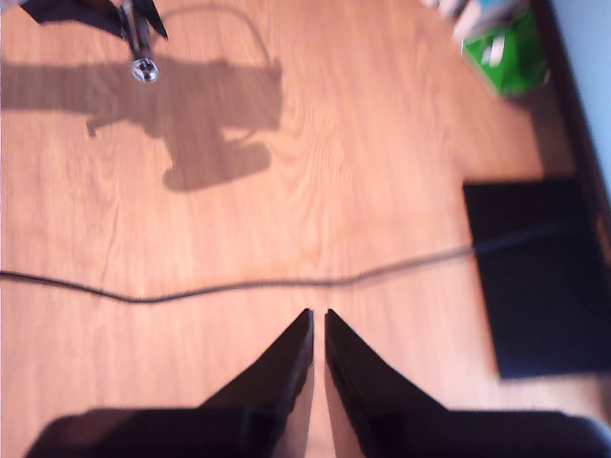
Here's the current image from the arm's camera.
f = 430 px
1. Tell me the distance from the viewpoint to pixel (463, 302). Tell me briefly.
The estimated depth of pixel (463, 302) from the camera is 15 inches.
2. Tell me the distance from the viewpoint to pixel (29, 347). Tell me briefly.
The estimated depth of pixel (29, 347) from the camera is 14 inches.
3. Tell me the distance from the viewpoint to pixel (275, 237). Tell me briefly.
The estimated depth of pixel (275, 237) from the camera is 15 inches.
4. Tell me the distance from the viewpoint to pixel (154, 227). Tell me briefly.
The estimated depth of pixel (154, 227) from the camera is 15 inches.
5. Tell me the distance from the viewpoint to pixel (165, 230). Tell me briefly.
The estimated depth of pixel (165, 230) from the camera is 15 inches.
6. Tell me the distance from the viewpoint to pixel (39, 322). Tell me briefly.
The estimated depth of pixel (39, 322) from the camera is 14 inches.
